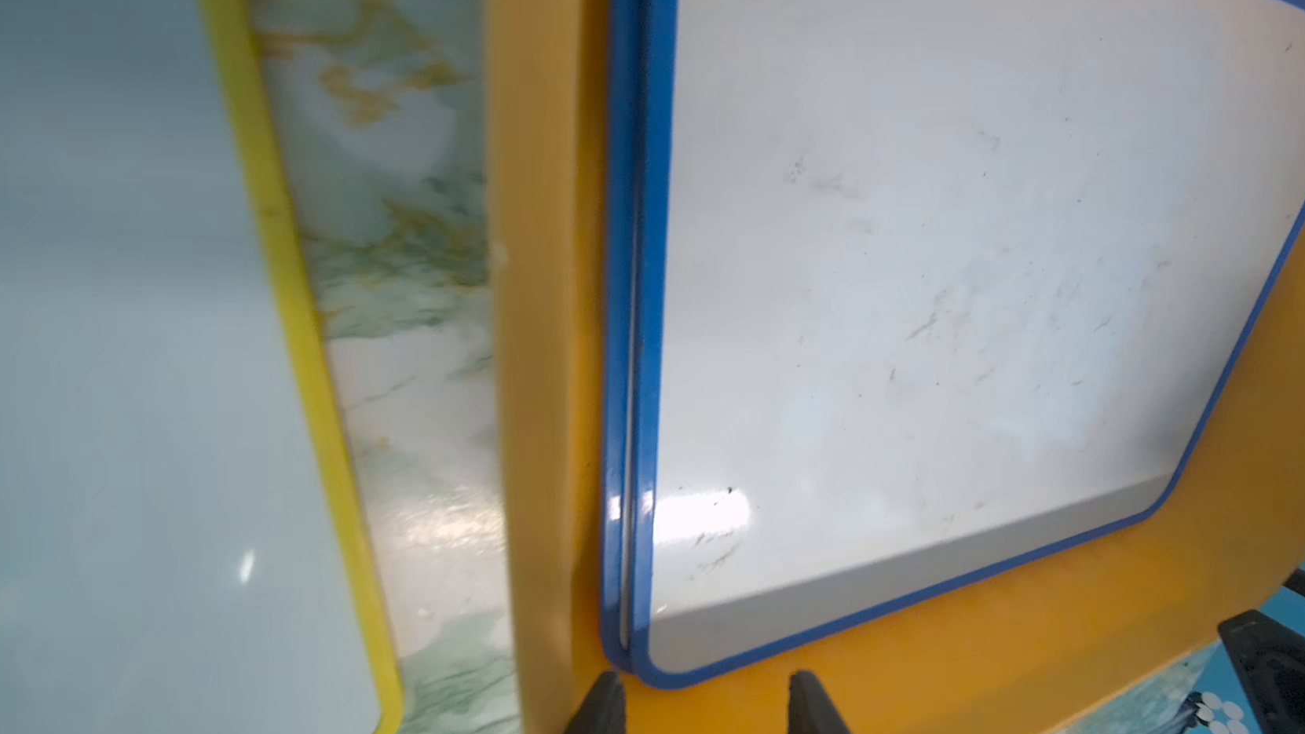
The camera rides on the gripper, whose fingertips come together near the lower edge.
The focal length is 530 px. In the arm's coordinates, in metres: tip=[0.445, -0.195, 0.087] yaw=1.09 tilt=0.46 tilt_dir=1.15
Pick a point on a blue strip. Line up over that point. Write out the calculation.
Blue strip: pixel (641, 107)
Where the gripper would land: (599, 515)
Gap right in the picture ≈ 0.016 m
Gap up in the picture ≈ 0.091 m
Picture right, in the arm's axes = (cos(yaw), sin(yaw)) = (cos(1.09), sin(1.09)) = (0.462, 0.887)
Picture up, in the arm's axes = (-sin(yaw), cos(yaw)) = (-0.887, 0.462)
Move = gap right · picture right + gap up · picture up = 0.016 · (0.462, 0.887) + 0.091 · (-0.887, 0.462) = (-0.073, 0.056) m
Goal = tip + move = (0.445, -0.195) + (-0.073, 0.056) = (0.372, -0.139) m
Distance to move = √((-0.073)² + 0.056²) = 0.092 m
Already lined up (within 0.02 m)? 0.092 ≥ 0.02, so no
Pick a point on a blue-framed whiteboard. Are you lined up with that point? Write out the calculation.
Blue-framed whiteboard: pixel (965, 183)
Where the gripper would land: (599, 515)
Gap right in the picture ≈ 0.109 m
Gap up in the picture ≈ 0.074 m
Picture right, in the arm's axes = (cos(yaw), sin(yaw)) = (cos(1.09), sin(1.09)) = (0.462, 0.887)
Picture up, in the arm's axes = (-sin(yaw), cos(yaw)) = (-0.887, 0.462)
Move = gap right · picture right + gap up · picture up = 0.109 · (0.462, 0.887) + 0.074 · (-0.887, 0.462) = (-0.015, 0.131) m
Goal = tip + move = (0.445, -0.195) + (-0.015, 0.131) = (0.430, -0.064) m
Distance to move = √((-0.015)² + 0.131²) = 0.132 m
Lined up (within 0.02 m)? 0.132 ≥ 0.02, so no
